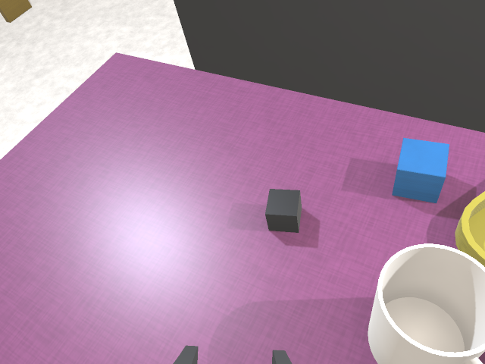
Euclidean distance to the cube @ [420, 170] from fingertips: 34.4 cm
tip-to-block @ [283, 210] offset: right: 4.7 cm, up: 2.0 cm, forward: 28.7 cm
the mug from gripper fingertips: 29.4 cm
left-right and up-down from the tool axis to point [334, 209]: right: 11.1 cm, up: 1.7 cm
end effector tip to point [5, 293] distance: 43.2 cm
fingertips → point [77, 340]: 33.5 cm
